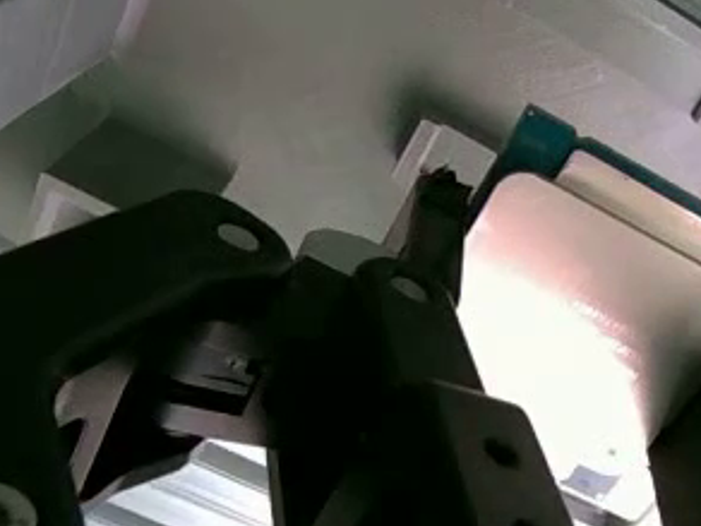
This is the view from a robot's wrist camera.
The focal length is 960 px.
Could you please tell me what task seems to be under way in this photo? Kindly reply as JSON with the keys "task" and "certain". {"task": "A gripper appears to be holding or reaching for a dark object, but the exact task is unclear", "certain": false}
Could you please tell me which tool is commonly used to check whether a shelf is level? A spirit level.
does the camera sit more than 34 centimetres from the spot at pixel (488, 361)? No.
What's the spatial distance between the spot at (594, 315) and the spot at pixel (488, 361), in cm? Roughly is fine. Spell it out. Two centimetres.
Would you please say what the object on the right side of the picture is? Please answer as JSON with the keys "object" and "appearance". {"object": "unidentified flat panel or box-like item", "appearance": "pale, shiny surface with rounded corners, a bright glare and a dark teal part along its upper edge"}
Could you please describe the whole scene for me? Dark mechanical parts, probably a gripper, fill much of the lower and middle part of the view. Behind them is a plain greyish surface with some pale, box-like shapes. A shiny, pale item with strong glare stands out against the dim surroundings.
